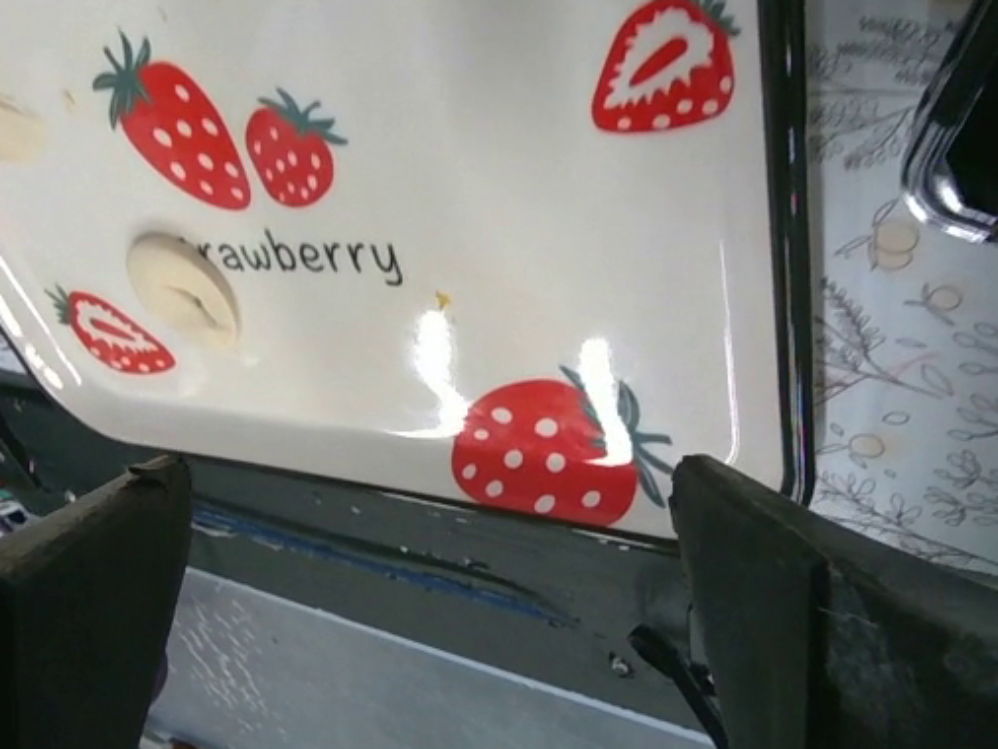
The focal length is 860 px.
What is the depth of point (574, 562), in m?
0.341
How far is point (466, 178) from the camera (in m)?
0.242
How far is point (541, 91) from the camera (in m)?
0.214
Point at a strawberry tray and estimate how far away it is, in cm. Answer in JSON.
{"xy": [344, 144], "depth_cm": 25.5}
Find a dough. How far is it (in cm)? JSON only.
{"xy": [180, 288], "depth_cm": 33.7}
